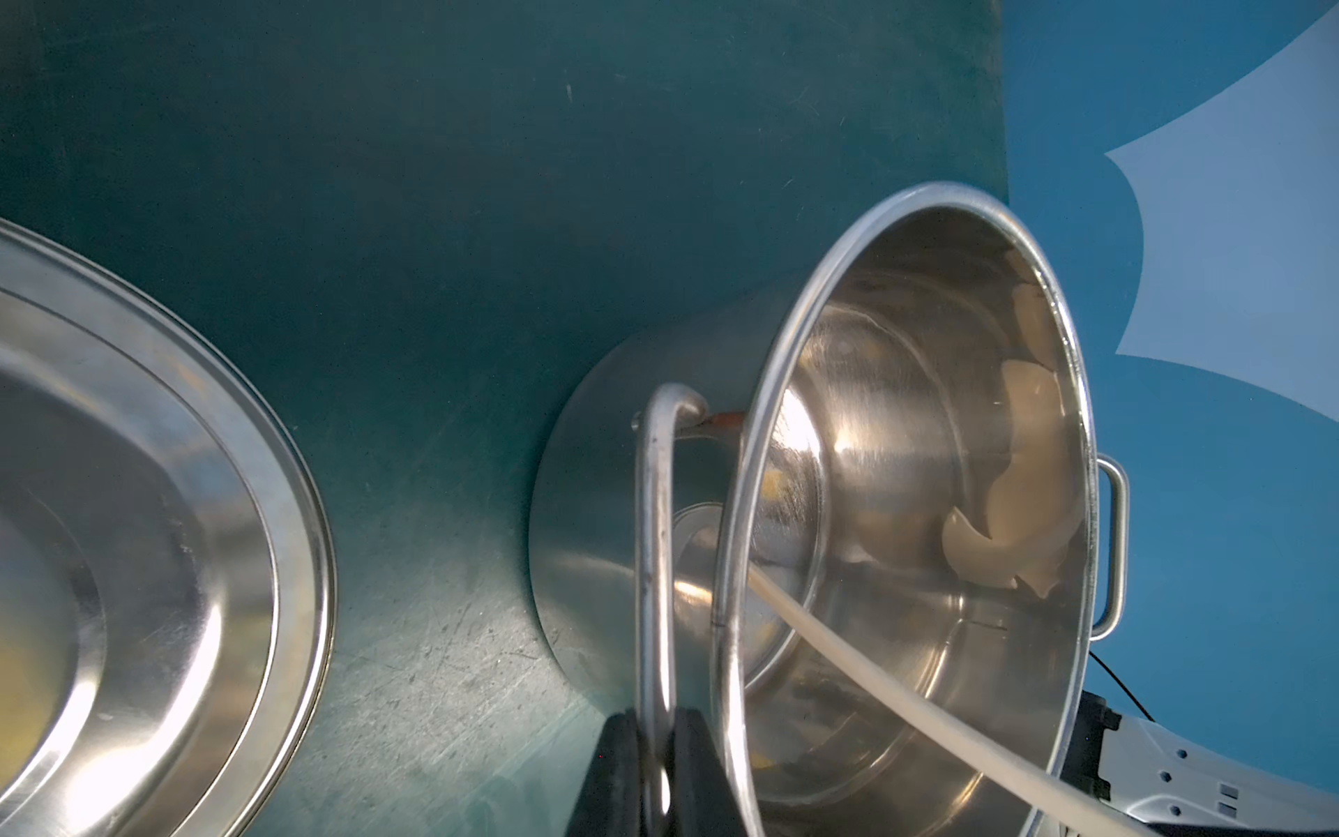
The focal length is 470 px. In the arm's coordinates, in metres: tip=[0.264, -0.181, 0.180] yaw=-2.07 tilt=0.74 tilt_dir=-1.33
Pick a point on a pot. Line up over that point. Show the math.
Pot: at (890, 466)
Spot straight below the gripper: (477, 543)
Gap right in the image: about 0.245 m
Gap up in the image: about 0.030 m
Image right, in the arm's axes = (cos(yaw), sin(yaw)) = (cos(-2.07), sin(-2.07)) = (-0.479, -0.878)
Image up, in the arm's axes = (-sin(yaw), cos(yaw)) = (0.878, -0.479)
Move = gap right * image right + gap up * image up = 0.245 * (-0.479, -0.878) + 0.030 * (0.878, -0.479) = (-0.091, -0.229) m
Goal = tip + move = (0.264, -0.181) + (-0.091, -0.229) = (0.173, -0.410) m
Length of the move = sqrt((-0.091)^2 + (-0.229)^2) = 0.246 m
Lined up to begin with (within 0.02 m)? 0.246 >= 0.02, so no
